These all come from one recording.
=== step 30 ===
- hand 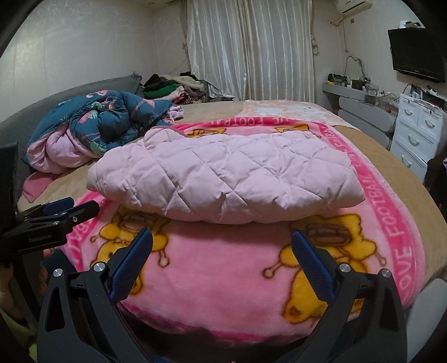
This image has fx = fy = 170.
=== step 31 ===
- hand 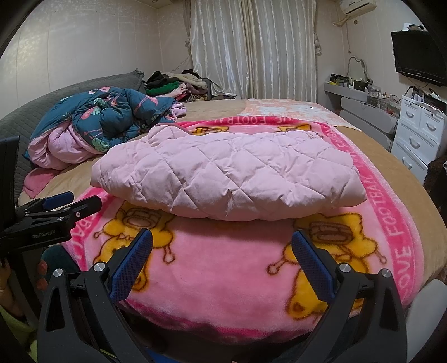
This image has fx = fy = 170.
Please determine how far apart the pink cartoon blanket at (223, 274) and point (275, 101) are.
1666 millimeters
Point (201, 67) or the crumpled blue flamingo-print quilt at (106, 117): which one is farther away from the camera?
Point (201, 67)
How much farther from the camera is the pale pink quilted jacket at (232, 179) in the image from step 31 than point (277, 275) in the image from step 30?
59 millimeters
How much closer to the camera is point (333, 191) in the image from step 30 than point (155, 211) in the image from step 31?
143 millimeters
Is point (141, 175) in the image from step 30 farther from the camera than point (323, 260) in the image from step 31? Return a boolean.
True
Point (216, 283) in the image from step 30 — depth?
220 millimeters
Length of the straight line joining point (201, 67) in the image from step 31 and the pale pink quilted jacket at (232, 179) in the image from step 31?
2942 millimeters
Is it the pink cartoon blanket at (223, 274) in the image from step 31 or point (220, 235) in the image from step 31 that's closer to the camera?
The pink cartoon blanket at (223, 274) in the image from step 31
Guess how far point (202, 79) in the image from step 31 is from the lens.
2409 millimeters
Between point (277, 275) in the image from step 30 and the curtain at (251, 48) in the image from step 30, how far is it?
3014 millimeters
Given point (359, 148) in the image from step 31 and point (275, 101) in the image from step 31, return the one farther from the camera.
Point (275, 101) in the image from step 31
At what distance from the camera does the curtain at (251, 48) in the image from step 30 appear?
2097 millimeters
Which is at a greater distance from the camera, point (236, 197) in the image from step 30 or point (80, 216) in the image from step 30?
Point (236, 197) in the image from step 30
